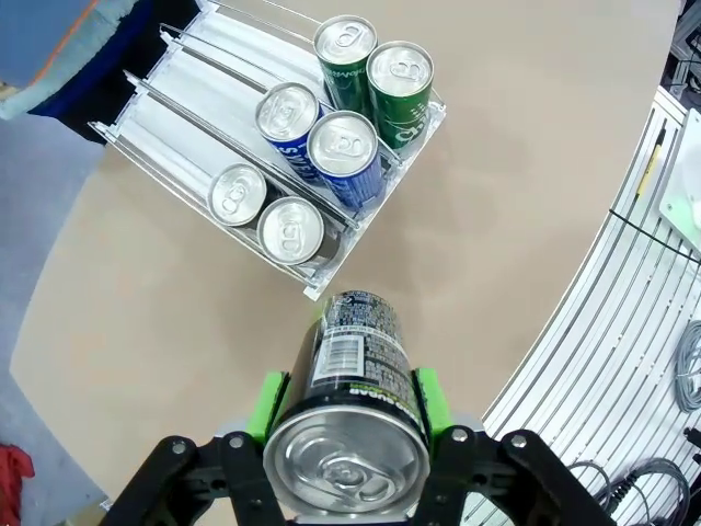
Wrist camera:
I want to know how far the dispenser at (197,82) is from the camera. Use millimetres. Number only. 445
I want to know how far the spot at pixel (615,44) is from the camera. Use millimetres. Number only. 393
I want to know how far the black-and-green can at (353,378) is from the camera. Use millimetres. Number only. 111
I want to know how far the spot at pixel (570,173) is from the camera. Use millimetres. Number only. 394
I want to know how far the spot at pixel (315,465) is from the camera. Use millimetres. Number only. 104
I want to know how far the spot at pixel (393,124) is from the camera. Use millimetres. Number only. 326
